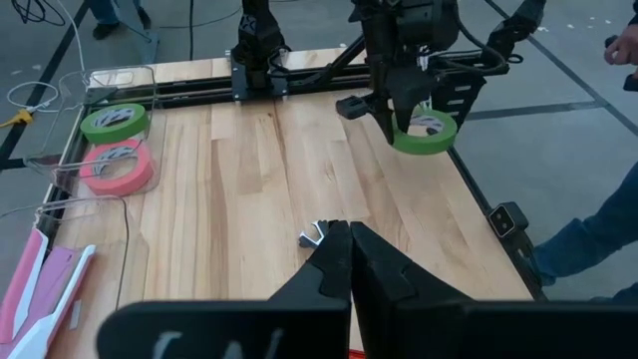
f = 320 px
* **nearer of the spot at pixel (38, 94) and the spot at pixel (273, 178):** the spot at pixel (273, 178)
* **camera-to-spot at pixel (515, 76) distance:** 233 cm
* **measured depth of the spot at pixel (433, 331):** 5 cm
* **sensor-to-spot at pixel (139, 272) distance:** 49 cm
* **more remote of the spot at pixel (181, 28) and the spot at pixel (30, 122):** the spot at pixel (181, 28)
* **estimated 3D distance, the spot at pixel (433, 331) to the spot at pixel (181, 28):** 311 cm
